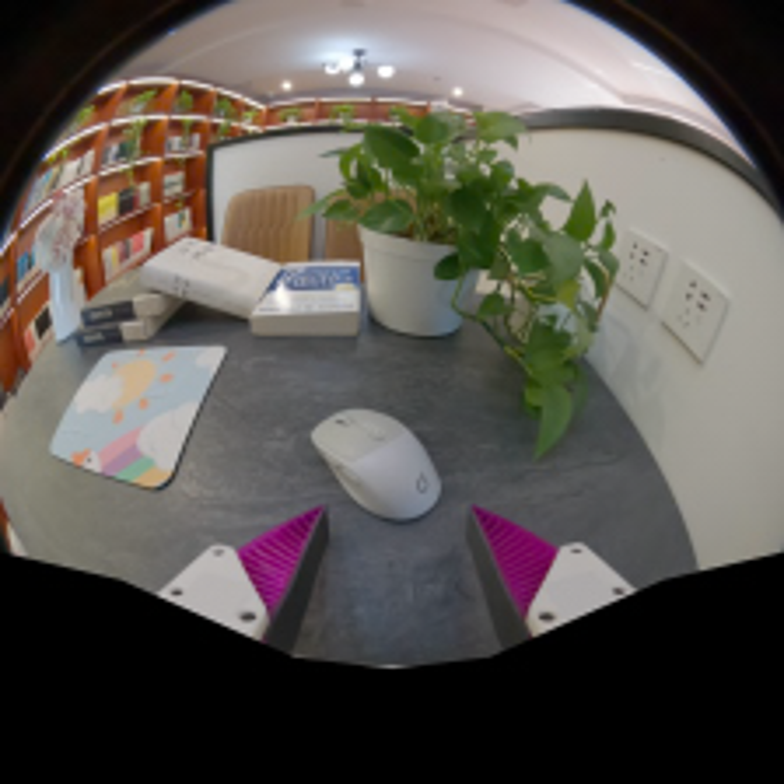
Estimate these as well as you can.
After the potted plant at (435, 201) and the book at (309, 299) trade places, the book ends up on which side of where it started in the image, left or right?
Right

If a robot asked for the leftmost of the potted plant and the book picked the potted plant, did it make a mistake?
Yes

